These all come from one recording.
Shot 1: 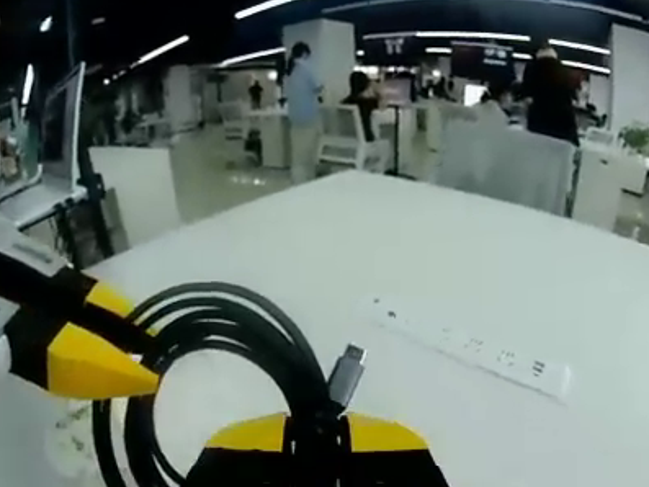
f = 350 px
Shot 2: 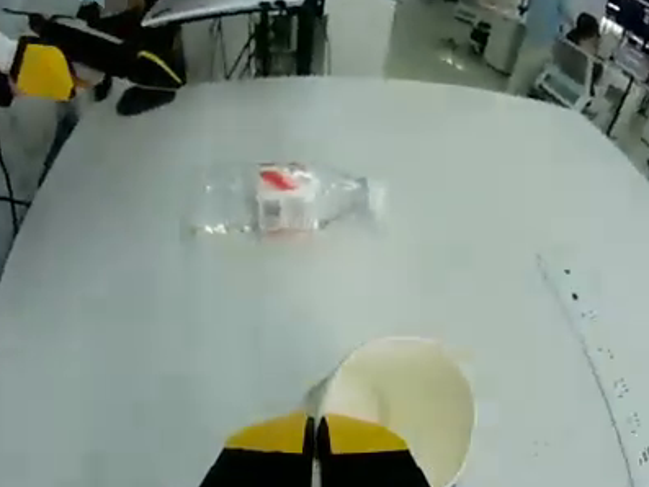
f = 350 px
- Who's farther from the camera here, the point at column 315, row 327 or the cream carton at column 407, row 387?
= point at column 315, row 327
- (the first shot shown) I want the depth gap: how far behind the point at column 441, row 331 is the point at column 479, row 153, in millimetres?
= 623
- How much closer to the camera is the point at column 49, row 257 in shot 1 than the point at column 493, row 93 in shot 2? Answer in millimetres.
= 524
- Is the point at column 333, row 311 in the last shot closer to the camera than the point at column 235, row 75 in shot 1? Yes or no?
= yes
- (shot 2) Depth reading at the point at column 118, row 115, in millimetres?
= 454
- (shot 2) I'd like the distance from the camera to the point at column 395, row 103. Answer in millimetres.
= 536
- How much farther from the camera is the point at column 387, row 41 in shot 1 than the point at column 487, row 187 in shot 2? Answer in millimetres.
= 2652
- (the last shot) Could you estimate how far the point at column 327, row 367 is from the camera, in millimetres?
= 234
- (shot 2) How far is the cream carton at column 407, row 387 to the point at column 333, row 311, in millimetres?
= 142
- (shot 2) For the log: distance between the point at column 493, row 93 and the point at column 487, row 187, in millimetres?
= 409
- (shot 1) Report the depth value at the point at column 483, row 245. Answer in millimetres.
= 597
